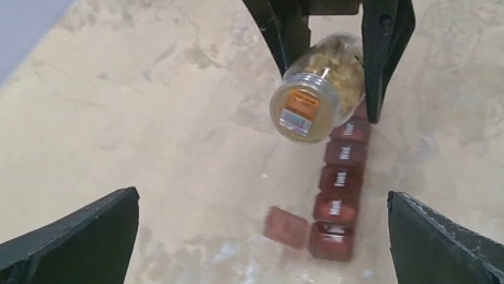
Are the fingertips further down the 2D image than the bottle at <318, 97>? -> Yes.
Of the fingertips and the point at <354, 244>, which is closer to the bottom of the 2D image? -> The point at <354, 244> is nearer the bottom of the 2D image than the fingertips.
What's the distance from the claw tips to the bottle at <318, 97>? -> 10.6 centimetres away.
